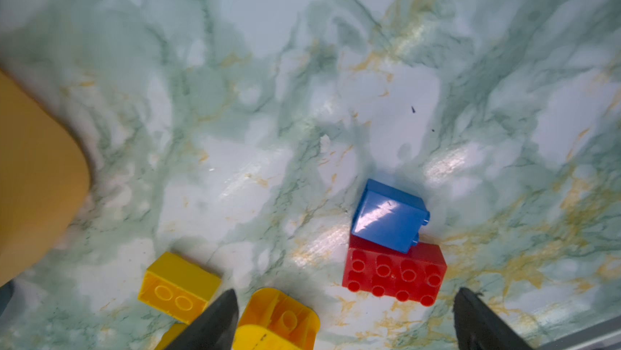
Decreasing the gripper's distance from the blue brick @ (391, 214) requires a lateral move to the right.
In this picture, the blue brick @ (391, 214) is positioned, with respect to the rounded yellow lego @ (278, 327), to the right.
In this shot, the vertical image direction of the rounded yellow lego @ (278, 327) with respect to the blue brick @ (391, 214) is down.
